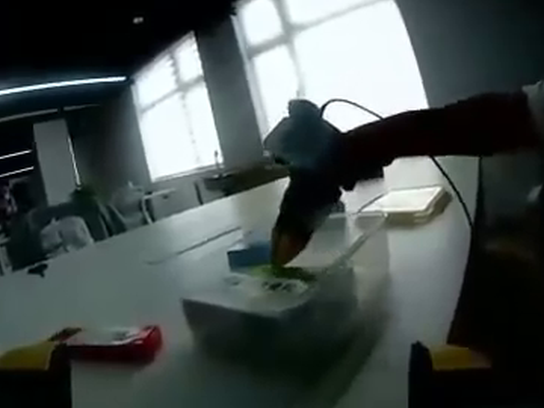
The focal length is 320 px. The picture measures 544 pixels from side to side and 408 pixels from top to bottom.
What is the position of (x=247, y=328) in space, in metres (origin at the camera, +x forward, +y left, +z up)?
(0.245, 0.019, -0.101)

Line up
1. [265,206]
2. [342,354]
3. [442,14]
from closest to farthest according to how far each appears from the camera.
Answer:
1. [342,354]
2. [265,206]
3. [442,14]

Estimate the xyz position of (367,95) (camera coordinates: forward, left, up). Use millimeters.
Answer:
(2477, -810, 891)

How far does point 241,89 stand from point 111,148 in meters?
3.350

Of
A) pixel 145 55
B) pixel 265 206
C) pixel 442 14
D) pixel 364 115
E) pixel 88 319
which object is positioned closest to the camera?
pixel 88 319

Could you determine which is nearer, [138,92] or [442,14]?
[442,14]

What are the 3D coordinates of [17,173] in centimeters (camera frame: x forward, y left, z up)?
(433.7, 449.3, 54.4)

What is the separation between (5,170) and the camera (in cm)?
415.4

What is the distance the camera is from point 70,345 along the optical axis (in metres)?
0.279

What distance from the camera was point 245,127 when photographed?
11.105ft

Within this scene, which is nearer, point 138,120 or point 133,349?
point 133,349

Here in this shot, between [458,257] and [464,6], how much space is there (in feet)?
7.579

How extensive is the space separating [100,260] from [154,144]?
13.804 feet

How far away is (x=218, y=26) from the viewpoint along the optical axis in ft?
10.620

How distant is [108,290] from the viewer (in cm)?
52.1

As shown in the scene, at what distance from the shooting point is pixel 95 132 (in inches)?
215.02

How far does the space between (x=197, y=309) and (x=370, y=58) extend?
102.65 inches

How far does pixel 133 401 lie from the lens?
21.9 cm

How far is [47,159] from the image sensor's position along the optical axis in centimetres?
478.6

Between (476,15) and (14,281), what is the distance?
2.897 m

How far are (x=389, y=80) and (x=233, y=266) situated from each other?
2.332 metres

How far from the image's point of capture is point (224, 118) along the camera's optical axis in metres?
3.554

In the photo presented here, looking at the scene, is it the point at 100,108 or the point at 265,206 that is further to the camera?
the point at 100,108
